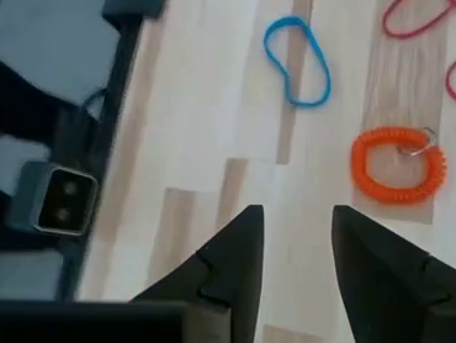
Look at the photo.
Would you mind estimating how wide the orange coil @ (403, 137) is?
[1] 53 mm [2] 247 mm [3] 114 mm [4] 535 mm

1

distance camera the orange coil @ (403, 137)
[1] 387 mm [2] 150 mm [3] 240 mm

3

